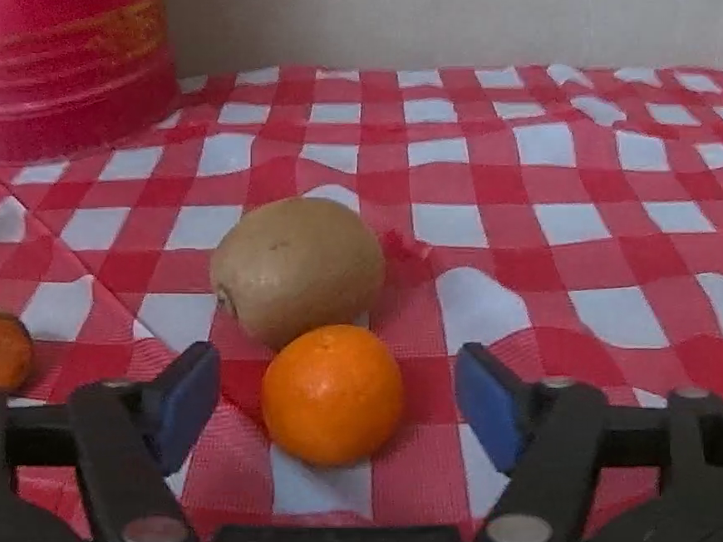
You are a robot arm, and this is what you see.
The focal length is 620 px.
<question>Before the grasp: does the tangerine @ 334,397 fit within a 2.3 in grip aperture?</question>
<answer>Yes.</answer>
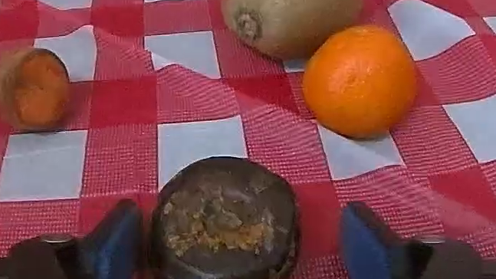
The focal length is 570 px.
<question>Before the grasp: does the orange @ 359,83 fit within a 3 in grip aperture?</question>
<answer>Yes.</answer>
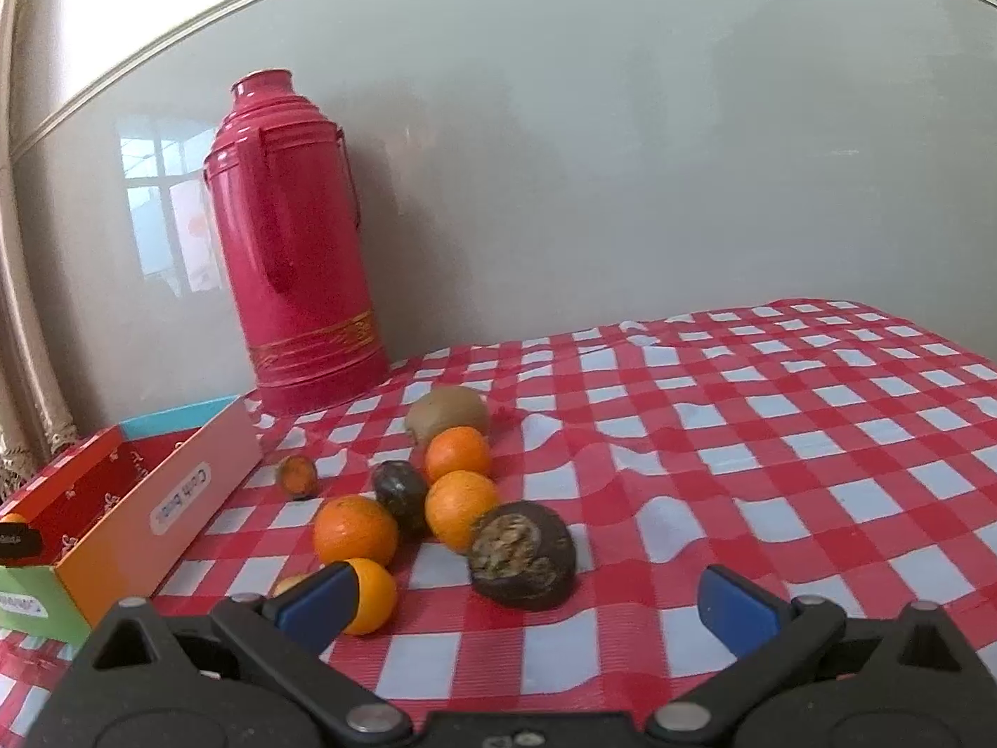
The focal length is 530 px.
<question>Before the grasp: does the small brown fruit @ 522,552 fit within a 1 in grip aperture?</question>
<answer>No.</answer>
